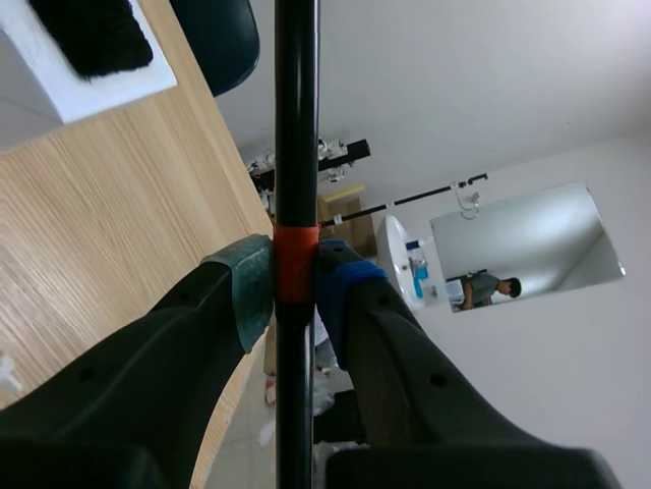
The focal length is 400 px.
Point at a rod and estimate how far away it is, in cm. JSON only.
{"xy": [297, 15], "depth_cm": 10.2}
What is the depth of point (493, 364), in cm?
222.5
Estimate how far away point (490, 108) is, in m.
1.939
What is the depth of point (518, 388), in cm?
216.2
